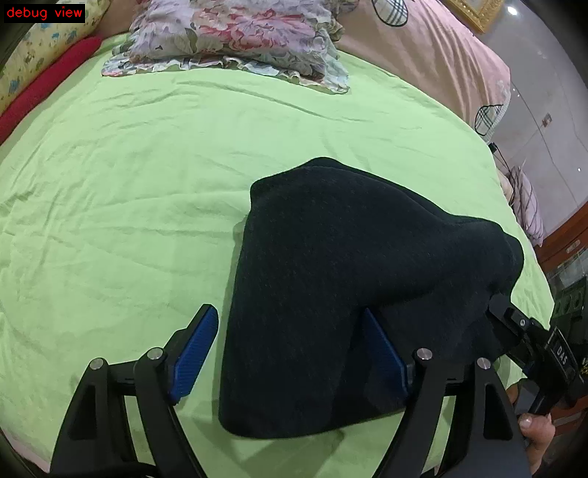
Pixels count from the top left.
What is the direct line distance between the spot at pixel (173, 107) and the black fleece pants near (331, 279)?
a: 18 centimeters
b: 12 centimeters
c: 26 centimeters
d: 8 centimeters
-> c
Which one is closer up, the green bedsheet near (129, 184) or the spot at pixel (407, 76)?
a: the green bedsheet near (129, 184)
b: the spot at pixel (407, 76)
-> a
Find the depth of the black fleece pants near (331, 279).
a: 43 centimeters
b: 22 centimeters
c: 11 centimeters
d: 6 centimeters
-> c
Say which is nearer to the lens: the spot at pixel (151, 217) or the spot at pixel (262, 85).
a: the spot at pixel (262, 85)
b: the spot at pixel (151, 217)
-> b
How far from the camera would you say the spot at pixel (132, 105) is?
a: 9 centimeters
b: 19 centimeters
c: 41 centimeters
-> b
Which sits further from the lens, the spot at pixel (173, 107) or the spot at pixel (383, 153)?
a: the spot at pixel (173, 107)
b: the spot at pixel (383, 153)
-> b
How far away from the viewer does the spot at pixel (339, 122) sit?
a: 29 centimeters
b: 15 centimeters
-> a
